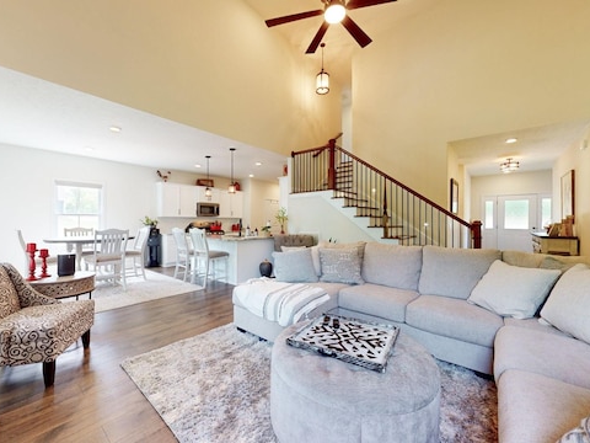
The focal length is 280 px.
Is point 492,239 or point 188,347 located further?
point 492,239

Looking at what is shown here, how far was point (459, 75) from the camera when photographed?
513 centimetres

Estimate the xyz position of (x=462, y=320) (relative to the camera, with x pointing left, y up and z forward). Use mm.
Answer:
(-1261, -751, 2181)

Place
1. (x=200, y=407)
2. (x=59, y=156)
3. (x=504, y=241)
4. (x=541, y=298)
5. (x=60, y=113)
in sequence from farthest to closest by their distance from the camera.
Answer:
1. (x=504, y=241)
2. (x=59, y=156)
3. (x=60, y=113)
4. (x=541, y=298)
5. (x=200, y=407)

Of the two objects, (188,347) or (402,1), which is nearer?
(188,347)

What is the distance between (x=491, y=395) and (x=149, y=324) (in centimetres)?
315

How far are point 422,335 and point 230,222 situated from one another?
695cm

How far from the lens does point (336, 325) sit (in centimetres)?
187

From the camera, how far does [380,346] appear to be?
158 centimetres

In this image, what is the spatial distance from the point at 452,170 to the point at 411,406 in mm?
5474

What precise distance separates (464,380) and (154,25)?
502 cm

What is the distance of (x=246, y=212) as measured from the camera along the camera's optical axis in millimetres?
8637

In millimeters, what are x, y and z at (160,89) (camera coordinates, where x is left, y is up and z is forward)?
(1809, 1761, 3573)

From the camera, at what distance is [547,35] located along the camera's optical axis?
4.41 meters

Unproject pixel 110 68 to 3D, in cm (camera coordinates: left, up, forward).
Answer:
(217, 178, 309)

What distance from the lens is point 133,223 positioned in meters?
6.41

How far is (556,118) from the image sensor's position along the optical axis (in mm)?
4369

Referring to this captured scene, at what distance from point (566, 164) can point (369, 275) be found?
5597 millimetres

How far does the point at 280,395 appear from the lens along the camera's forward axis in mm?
1402

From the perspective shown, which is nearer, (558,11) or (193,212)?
(558,11)

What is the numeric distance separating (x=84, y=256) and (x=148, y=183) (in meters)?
2.66

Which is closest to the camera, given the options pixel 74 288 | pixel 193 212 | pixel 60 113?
pixel 74 288

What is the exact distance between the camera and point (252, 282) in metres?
2.97
